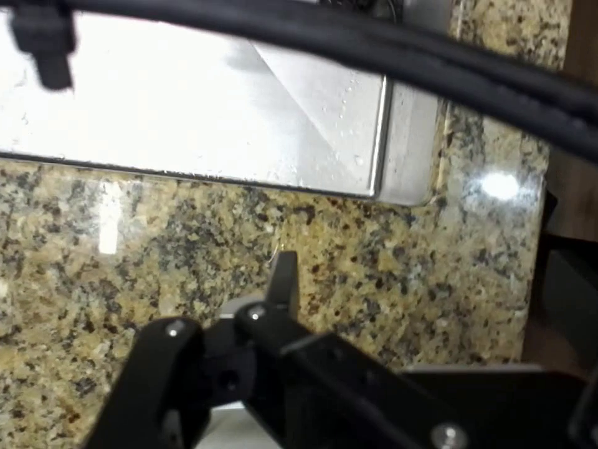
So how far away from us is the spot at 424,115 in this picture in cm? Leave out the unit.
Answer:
36.4
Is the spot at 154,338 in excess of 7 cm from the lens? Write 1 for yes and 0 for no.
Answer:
1
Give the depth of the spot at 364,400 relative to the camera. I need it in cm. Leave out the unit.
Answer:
7.9
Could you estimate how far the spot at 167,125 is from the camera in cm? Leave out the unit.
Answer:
46.3
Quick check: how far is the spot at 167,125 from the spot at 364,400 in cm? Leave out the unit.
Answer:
42.9
